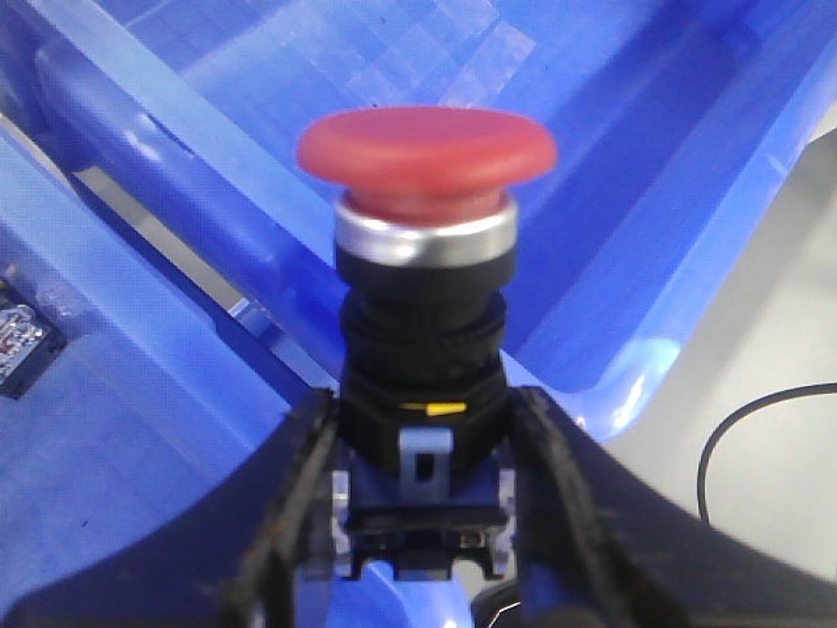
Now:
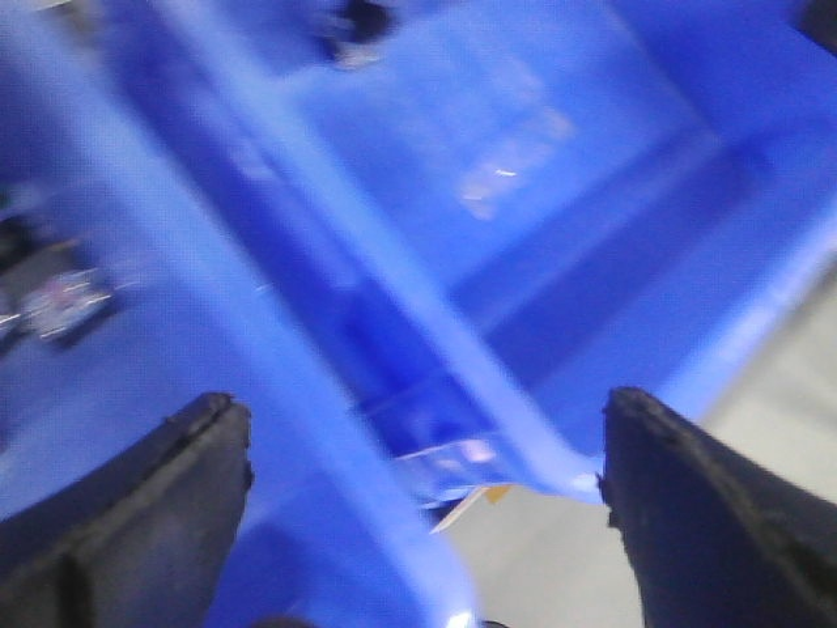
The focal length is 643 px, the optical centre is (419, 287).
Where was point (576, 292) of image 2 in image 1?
[569, 218]
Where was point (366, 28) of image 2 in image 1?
out of view
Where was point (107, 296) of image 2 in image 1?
[47, 330]
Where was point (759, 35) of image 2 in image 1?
out of view
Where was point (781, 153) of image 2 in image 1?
[769, 19]
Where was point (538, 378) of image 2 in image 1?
[544, 319]
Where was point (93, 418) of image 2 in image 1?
[66, 457]
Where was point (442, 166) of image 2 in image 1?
hidden
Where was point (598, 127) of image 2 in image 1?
[562, 36]
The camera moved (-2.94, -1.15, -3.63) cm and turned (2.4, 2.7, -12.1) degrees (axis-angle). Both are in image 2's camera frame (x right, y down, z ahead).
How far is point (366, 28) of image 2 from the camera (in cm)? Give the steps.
Match in image 1: out of view, so can't triangulate
Depth ≈ 45.4 cm
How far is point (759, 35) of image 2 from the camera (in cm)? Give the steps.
Match in image 1: out of view, so can't triangulate
Depth ≈ 51.4 cm
